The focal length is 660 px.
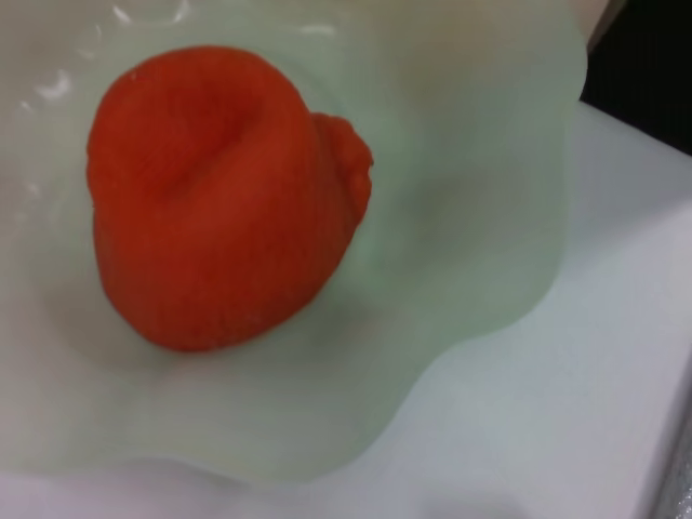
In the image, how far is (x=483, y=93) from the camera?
0.212 meters

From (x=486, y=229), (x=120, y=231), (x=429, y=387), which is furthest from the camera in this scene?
(x=429, y=387)

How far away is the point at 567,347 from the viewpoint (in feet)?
0.737

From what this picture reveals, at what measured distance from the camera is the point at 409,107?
0.239m

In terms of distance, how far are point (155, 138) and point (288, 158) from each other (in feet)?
0.122

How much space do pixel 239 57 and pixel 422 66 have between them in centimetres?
7.8

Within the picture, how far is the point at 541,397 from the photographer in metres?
0.219

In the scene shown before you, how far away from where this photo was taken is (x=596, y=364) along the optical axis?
22.3 centimetres

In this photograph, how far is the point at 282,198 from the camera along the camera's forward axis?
16.6 cm

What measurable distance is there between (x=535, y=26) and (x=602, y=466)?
0.140m

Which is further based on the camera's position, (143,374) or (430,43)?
(430,43)

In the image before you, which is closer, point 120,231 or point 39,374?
point 120,231

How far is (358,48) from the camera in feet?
0.814

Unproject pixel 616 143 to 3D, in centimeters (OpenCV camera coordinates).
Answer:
(10.4, -4.5, 24.9)

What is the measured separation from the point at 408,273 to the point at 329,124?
0.175 ft

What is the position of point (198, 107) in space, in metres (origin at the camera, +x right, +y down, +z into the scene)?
(-0.038, -0.042, 0.179)

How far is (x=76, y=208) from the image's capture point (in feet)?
0.733

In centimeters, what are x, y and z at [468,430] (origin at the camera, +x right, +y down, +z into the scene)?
(4.2, 5.5, 21.5)

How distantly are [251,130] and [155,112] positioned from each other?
1.10 inches

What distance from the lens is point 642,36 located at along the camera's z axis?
21.1cm

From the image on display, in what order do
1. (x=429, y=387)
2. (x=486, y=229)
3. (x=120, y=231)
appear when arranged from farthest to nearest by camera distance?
(x=429, y=387) > (x=486, y=229) > (x=120, y=231)

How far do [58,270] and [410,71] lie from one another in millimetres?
138

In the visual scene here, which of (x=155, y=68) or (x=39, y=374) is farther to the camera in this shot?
(x=39, y=374)
